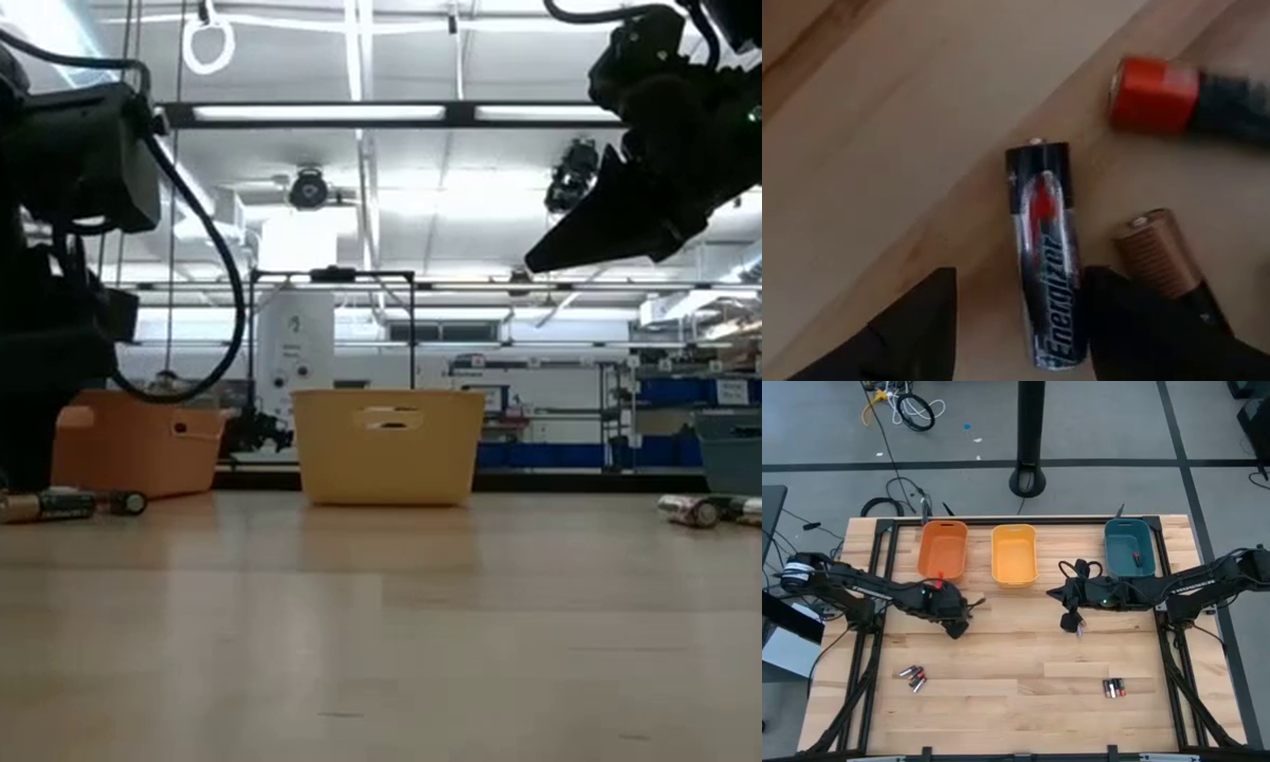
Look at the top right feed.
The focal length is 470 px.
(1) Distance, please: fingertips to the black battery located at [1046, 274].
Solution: 10 mm
